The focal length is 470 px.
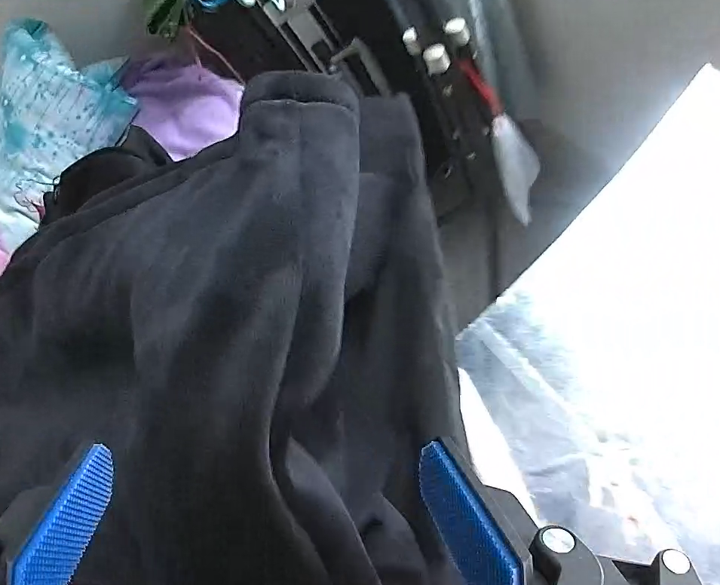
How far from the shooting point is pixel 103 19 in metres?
0.82

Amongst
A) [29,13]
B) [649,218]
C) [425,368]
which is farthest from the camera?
[29,13]

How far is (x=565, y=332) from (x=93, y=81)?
74.2cm

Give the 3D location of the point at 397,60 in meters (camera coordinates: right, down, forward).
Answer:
(0.084, -0.413, 0.761)

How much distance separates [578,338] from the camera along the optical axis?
0.30 m

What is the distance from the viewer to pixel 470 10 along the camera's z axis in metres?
0.58

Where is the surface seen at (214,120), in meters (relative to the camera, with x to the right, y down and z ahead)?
(-0.200, -0.254, 0.617)

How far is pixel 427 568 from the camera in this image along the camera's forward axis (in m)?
0.19

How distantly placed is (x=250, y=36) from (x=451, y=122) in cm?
34.8

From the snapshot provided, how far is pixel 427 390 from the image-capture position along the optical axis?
0.728ft

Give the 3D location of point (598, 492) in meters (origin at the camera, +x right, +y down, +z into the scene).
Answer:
(0.155, 0.117, 0.243)

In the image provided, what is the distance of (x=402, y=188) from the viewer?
0.828 feet

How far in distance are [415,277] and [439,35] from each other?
0.30 m

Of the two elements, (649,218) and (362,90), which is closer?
(649,218)

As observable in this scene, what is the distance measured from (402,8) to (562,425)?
69.6cm

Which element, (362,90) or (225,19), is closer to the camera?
(225,19)

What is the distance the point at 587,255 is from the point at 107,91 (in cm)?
72.1

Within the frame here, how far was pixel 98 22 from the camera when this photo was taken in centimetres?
82.0

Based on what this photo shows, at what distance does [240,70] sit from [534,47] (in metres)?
0.50

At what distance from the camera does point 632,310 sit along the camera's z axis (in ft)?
0.94

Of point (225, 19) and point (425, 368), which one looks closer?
point (425, 368)

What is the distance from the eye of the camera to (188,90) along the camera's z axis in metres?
0.68

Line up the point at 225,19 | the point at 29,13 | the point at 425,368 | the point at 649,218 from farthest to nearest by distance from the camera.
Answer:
1. the point at 29,13
2. the point at 225,19
3. the point at 649,218
4. the point at 425,368
